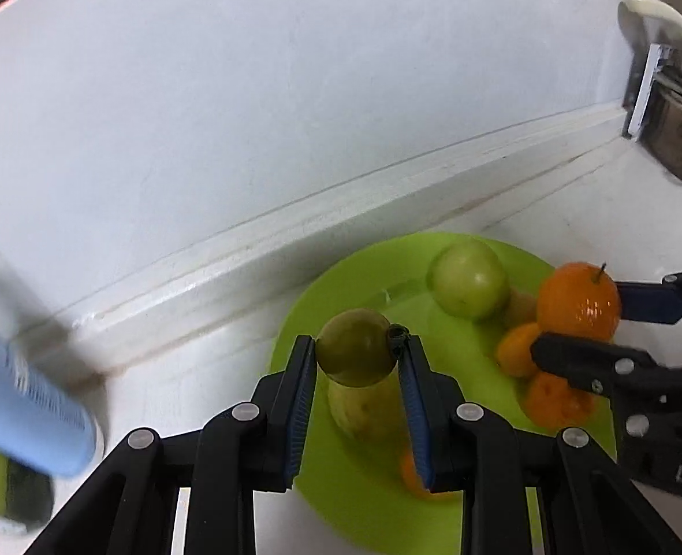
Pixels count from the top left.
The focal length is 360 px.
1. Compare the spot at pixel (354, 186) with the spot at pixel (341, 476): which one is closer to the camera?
That would be the spot at pixel (341, 476).
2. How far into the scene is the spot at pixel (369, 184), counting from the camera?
About 25.4 cm.
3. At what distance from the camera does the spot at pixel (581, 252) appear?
That's 26.1 cm.
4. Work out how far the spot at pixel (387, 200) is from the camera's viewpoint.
Close to 25.9 cm.
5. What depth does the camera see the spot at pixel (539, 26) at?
The spot at pixel (539, 26) sits about 21.7 cm away.
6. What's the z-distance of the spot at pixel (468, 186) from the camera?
29.1 cm from the camera.
